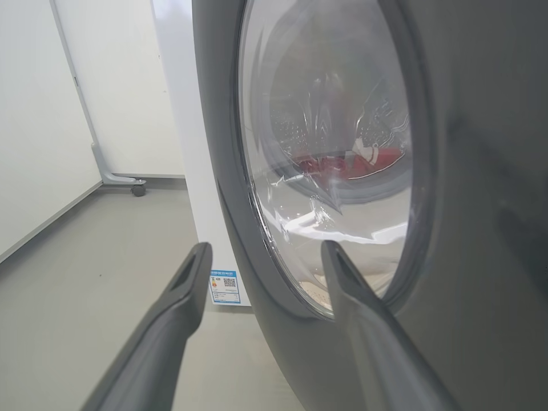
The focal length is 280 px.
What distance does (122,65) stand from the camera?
2.935 ft

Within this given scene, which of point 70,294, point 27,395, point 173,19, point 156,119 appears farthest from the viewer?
point 156,119

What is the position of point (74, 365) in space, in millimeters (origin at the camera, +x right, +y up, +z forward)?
(-382, -307, 513)

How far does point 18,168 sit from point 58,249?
10.66 inches

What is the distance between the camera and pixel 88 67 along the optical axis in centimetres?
90.2

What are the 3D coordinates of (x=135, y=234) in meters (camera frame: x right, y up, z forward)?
(-0.446, -0.094, 0.879)

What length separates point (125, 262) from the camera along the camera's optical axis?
2.510ft

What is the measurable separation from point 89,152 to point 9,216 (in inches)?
14.47

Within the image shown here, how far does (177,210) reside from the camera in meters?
0.997

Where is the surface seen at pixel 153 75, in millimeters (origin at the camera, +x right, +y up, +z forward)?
(-402, 434, 905)

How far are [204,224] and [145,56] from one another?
70.9 centimetres

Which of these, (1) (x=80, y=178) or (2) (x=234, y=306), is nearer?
(2) (x=234, y=306)

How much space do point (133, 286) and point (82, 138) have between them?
2.148 feet

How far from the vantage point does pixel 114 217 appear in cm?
97.0

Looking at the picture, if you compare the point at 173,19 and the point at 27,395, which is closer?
the point at 173,19

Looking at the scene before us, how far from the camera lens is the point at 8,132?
0.737m

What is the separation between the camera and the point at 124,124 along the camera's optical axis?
3.294ft

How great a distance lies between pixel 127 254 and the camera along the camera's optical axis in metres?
0.797

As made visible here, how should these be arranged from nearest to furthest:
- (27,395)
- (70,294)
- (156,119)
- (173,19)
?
1. (173,19)
2. (27,395)
3. (70,294)
4. (156,119)

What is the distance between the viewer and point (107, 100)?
0.960m

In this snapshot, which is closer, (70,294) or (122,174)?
(70,294)

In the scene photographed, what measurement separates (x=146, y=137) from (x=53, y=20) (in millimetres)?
459

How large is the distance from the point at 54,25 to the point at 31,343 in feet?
3.076
